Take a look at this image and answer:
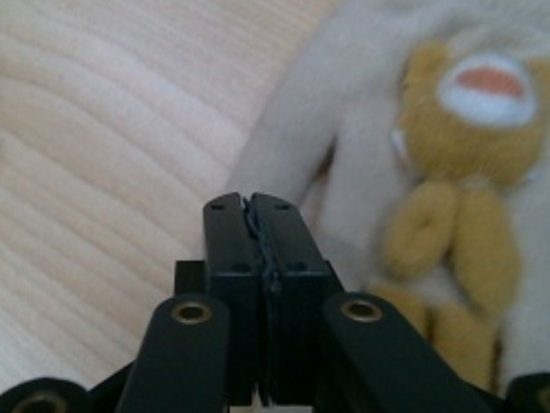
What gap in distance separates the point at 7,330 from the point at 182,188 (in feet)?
0.208

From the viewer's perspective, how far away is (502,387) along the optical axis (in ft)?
0.410

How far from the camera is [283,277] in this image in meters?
0.073

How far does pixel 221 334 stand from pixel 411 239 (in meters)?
0.076

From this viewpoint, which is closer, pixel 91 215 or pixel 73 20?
pixel 91 215

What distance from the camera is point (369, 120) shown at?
0.466ft

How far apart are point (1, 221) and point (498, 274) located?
0.446 ft

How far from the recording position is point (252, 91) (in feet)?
0.512

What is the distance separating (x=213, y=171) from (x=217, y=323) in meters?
0.085

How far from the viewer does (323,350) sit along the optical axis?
0.228ft

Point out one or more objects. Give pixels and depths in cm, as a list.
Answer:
- bear glove (491,100): 12.5 cm

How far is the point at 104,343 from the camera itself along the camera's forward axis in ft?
0.413

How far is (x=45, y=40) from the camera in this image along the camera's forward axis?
0.506ft

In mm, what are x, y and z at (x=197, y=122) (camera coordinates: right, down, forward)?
(-25, -27, 150)

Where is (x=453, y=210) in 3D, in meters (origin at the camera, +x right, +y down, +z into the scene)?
(0.044, 0.001, 0.129)

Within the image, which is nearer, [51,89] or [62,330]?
[62,330]

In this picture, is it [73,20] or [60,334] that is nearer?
[60,334]

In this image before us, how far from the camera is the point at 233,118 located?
0.499ft
